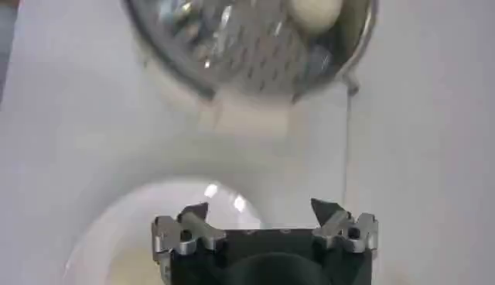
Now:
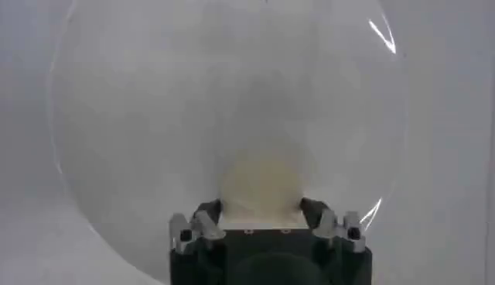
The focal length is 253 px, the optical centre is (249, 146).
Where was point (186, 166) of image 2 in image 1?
out of view
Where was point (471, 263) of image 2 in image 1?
out of view
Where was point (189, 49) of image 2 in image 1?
[143, 241]
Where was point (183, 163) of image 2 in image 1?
out of view
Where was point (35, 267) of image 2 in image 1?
out of view
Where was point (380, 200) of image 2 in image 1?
out of view
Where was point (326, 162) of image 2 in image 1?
out of view
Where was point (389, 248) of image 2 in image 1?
out of view
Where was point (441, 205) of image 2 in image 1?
out of view
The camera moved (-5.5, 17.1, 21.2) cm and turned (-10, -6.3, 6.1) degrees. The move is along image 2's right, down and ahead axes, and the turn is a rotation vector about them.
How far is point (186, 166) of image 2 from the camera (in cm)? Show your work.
In image 1: out of view, so can't triangulate
Estimated depth ≈ 21.7 cm
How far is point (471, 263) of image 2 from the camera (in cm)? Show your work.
In image 1: out of view, so can't triangulate
Estimated depth ≈ 33.2 cm
